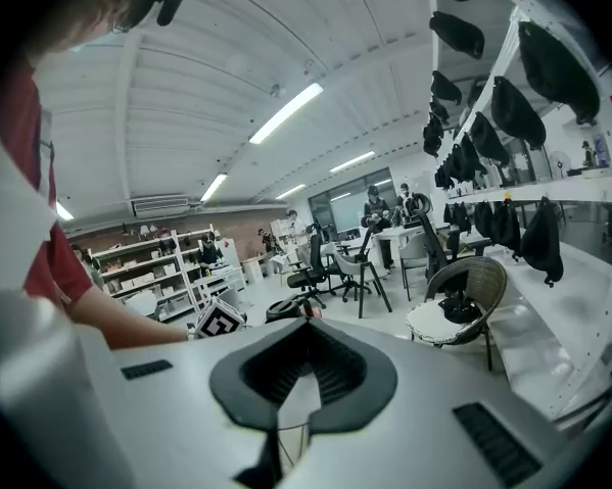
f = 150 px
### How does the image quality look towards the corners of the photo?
Dark and distorted by the fisheye lens

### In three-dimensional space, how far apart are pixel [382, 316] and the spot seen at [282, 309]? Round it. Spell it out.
One hundred fifty-two centimetres.

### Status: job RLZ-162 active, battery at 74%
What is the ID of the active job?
RLZ-162

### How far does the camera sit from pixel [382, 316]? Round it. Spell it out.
One hundred forty-seven centimetres.

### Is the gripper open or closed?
The gripper looks closed, with its fingertips meeting at the front.

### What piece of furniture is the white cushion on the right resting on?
Chair

